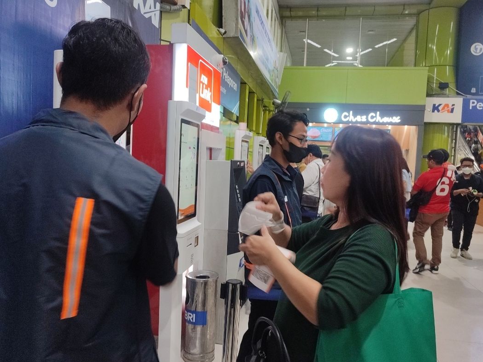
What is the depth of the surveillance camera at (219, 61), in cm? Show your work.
Edge pixels: (213, 55), (224, 67)
True size ≈ 16.7 cm
Size in pixels = √((224 − 213)² + (67 − 55)²) = 16 px
Focal length ≈ 380 px
Depth = focal length × true size / size in pixels = 380 × 16.7 / 16 = 396.6 cm
